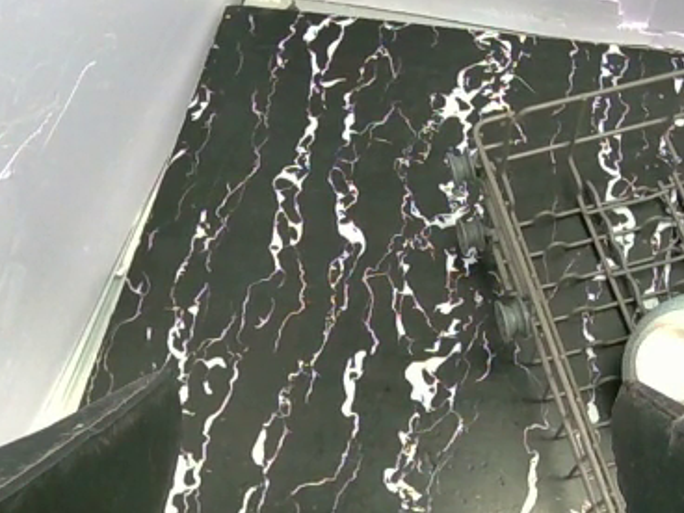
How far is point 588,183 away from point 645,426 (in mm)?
509

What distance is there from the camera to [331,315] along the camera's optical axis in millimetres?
578

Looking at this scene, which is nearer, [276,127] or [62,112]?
[62,112]

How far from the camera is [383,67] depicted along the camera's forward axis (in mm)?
685

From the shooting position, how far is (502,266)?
0.544 meters

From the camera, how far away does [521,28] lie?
68.4 centimetres

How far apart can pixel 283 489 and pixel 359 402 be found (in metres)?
0.084

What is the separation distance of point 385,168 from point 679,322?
0.901 ft

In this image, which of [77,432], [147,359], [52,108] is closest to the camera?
[77,432]

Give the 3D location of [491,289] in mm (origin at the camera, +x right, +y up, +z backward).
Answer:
(119, -26, -570)

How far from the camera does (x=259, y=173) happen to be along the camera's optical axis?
0.648 m

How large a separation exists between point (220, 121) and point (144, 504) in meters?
0.580

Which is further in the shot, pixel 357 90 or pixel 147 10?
pixel 357 90

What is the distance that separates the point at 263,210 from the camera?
2.068ft

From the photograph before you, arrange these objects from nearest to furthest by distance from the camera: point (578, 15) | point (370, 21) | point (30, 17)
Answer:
point (30, 17)
point (578, 15)
point (370, 21)

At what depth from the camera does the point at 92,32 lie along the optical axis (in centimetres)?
56.7

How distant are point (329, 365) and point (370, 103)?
9.84 inches

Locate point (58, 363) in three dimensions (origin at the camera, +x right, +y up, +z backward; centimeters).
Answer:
(-22.5, -8.6, -59.6)

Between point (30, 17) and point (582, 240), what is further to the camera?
point (582, 240)

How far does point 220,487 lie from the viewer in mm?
528

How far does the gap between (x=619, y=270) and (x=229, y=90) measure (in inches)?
15.22

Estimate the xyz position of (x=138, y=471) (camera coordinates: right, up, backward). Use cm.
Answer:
(-3.5, -3.7, -12.7)

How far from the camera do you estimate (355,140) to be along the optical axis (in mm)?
652
